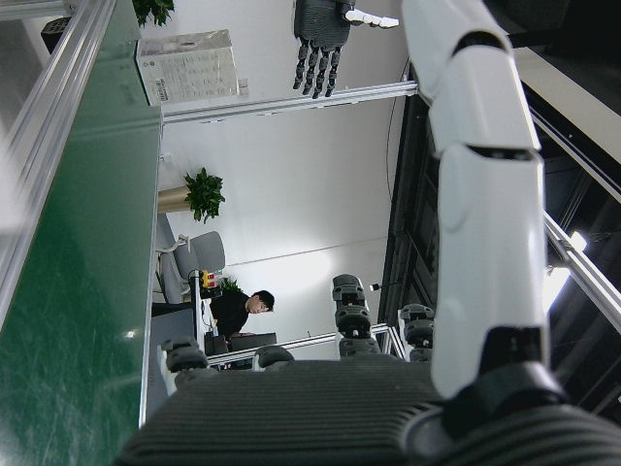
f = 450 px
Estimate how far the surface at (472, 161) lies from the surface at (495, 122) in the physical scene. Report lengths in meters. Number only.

0.009

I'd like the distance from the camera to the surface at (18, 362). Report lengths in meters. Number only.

0.258

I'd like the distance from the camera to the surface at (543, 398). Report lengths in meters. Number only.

0.067

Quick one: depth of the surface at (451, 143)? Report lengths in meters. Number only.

0.091

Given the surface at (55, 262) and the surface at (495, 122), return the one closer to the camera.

surface at (495, 122)

